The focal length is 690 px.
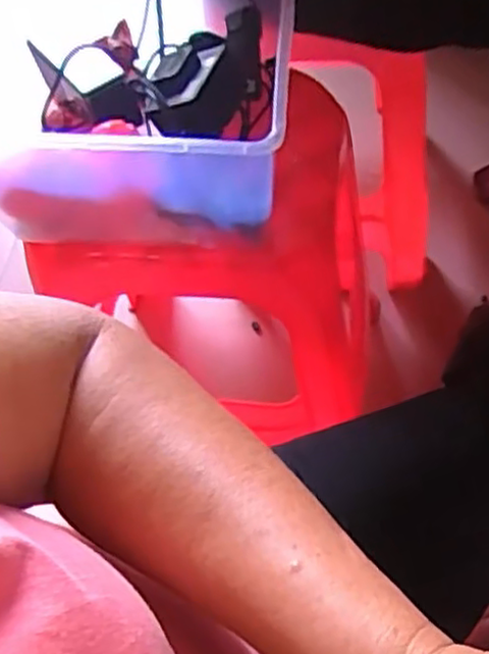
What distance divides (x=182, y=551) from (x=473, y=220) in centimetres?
120.1

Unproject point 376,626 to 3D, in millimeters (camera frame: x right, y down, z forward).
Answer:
(41, 95, 203)

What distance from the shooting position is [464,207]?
4.412 feet

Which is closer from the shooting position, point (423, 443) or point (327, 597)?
point (327, 597)

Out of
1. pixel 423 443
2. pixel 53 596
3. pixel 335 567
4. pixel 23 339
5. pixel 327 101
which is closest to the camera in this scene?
pixel 53 596

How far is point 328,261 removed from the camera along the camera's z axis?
72.7cm

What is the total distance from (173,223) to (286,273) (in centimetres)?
12.1

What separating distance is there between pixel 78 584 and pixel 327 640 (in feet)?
0.258

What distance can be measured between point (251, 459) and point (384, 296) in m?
0.988

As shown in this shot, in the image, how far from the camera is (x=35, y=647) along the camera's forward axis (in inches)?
7.16

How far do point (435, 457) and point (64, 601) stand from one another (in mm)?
379

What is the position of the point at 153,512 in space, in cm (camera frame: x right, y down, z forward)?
(-3.5, 7.2, 26.6)

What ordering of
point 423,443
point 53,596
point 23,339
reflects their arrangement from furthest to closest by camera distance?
point 423,443
point 23,339
point 53,596

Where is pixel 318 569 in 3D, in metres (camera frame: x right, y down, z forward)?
(0.025, 0.083, 0.224)

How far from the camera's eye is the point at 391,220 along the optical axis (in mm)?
1136

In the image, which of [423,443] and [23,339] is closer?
[23,339]

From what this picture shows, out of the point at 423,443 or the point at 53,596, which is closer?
the point at 53,596

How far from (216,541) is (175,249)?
500 mm

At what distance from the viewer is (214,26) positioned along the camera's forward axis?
0.834 meters

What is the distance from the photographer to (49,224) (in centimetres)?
71.4

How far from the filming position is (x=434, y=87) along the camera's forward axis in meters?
1.474

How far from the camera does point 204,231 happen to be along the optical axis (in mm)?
701

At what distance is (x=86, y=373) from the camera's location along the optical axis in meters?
0.298
